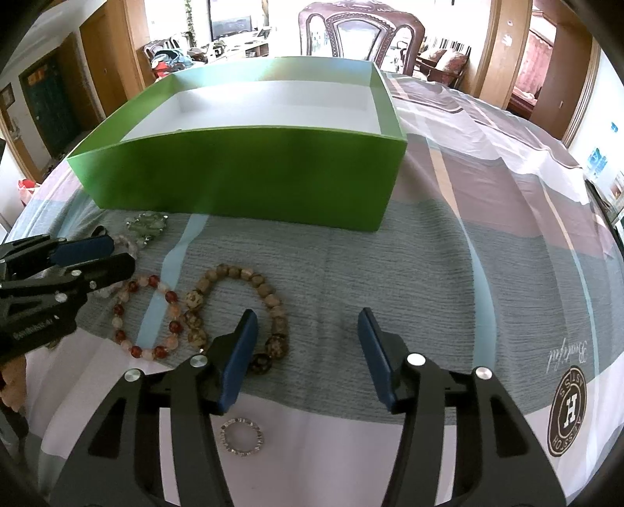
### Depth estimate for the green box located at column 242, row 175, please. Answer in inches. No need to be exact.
5in

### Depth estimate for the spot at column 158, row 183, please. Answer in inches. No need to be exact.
6in

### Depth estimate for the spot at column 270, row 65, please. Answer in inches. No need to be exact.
9in

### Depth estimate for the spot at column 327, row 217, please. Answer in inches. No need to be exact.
6in

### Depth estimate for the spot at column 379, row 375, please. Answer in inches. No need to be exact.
3in

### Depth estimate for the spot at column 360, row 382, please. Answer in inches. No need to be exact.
4in

